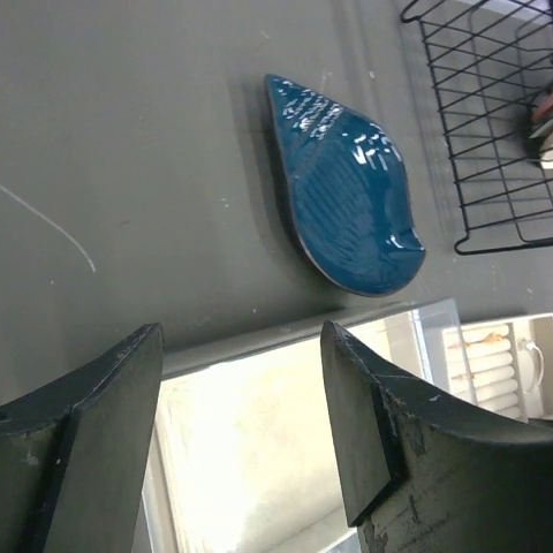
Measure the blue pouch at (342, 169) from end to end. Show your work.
Actual size ≈ 17.4 cm
Opposite edges: (324, 95), (373, 295)
Size in the image = √((373 − 324)² + (295 − 95)²) = 206 px
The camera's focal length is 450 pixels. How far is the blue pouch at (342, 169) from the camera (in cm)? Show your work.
Depth = focal length × actual size ÷ size in the image = 450 × 17.4 ÷ 206 = 38.0 cm
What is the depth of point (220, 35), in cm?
36.9
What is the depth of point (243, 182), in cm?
36.0
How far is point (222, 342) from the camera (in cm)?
32.5
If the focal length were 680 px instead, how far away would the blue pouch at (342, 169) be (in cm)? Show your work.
Depth = focal length × actual size ÷ size in the image = 680 × 17.4 ÷ 206 = 57.4 cm
